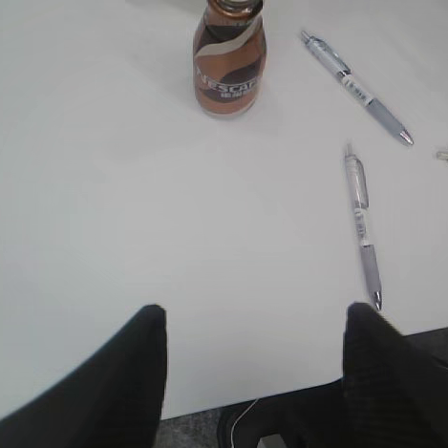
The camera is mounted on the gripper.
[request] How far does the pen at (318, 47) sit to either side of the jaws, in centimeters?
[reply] Right 6.2 cm.
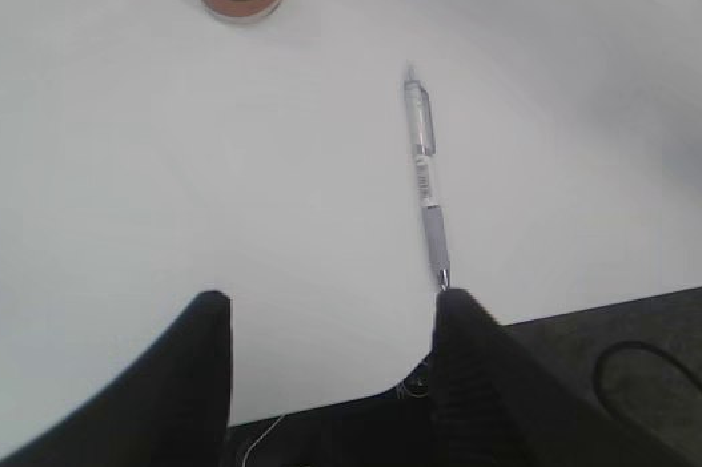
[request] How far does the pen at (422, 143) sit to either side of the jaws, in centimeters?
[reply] Right 6.0 cm.
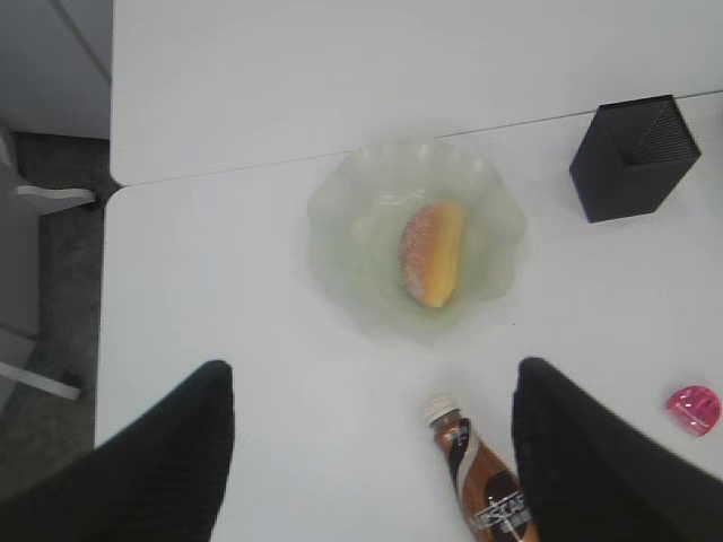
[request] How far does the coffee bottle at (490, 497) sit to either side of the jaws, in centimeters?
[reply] Right 9.8 cm.
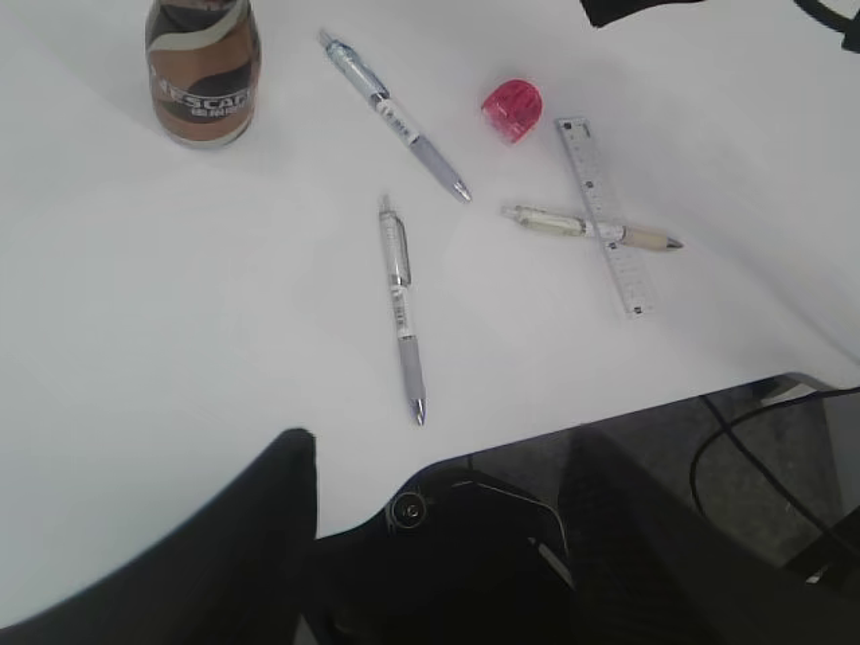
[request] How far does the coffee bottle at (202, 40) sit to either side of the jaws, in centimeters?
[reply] Left 11.0 cm.
